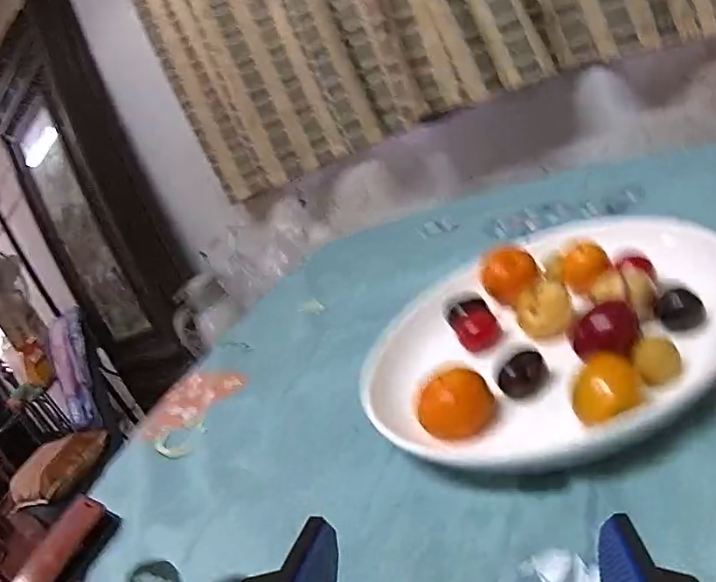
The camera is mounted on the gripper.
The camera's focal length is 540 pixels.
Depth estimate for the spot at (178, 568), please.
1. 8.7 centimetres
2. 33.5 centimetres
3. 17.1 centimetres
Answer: 2. 33.5 centimetres
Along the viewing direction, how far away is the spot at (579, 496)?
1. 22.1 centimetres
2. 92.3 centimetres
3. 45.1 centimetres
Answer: 1. 22.1 centimetres
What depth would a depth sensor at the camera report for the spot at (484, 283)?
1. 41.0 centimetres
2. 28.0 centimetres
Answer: 1. 41.0 centimetres
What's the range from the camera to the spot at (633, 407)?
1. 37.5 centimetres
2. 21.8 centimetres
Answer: 2. 21.8 centimetres
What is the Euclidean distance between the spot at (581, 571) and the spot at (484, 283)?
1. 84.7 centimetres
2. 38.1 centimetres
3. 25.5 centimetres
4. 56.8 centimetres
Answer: 3. 25.5 centimetres
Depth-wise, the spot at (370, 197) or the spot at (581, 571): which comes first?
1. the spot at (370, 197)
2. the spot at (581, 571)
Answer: 2. the spot at (581, 571)
